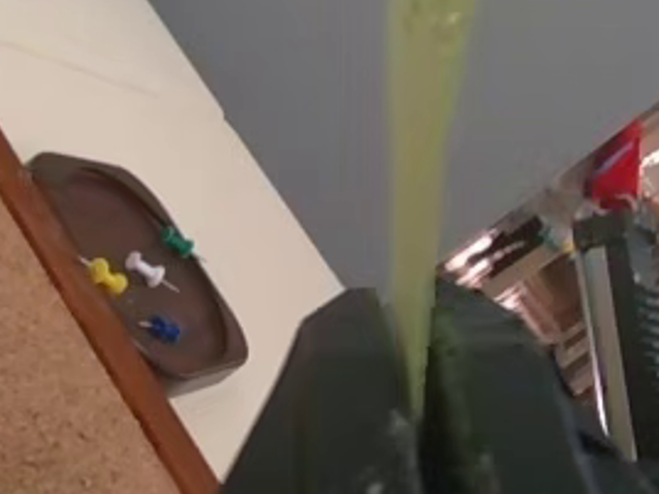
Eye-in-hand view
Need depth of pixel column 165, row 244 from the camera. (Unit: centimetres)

37.6 centimetres

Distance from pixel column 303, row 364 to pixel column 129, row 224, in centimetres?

29.1 centimetres

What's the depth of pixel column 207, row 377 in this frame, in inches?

13.3 inches

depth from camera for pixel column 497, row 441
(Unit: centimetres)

6.5 centimetres

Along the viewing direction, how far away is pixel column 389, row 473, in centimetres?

6.4 centimetres

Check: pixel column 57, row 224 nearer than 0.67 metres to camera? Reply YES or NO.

YES

